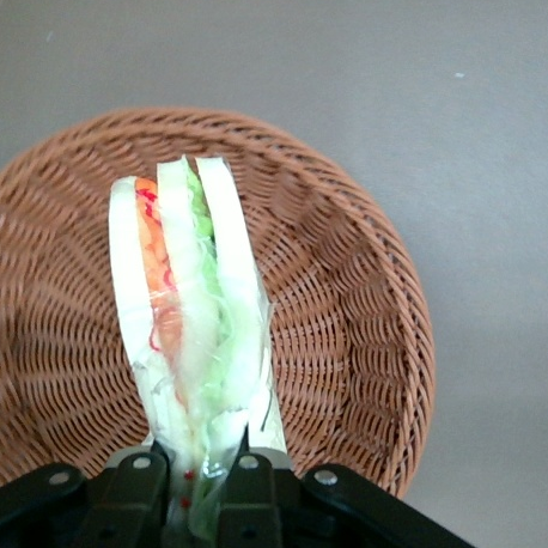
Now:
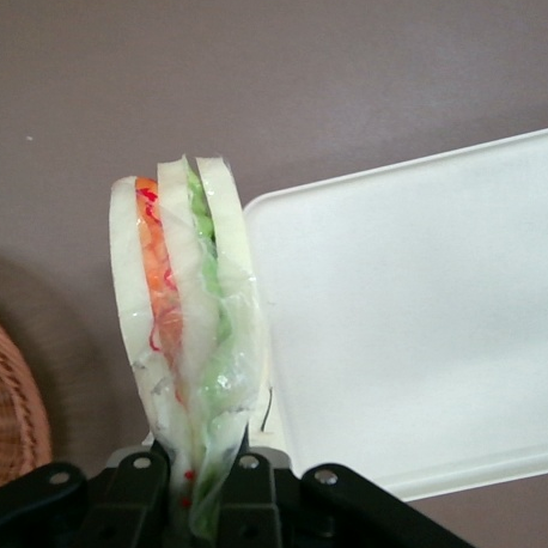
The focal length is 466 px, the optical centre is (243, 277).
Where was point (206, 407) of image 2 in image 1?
moved
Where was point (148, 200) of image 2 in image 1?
moved
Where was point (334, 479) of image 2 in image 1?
on the gripper
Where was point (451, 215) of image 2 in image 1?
out of view
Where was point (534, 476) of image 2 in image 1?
out of view
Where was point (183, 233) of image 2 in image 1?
moved
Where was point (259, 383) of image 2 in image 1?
moved
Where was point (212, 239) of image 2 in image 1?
moved
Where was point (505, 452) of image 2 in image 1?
out of view
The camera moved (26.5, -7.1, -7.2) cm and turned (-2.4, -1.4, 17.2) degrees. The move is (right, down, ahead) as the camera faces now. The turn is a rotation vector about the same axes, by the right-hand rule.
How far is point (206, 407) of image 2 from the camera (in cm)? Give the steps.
Same point in image 1: it moved, so can't triangulate
Estimated depth ≈ 12.5 cm
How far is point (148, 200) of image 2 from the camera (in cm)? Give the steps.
Same point in image 1: it moved, so can't triangulate
Estimated depth ≈ 15.3 cm
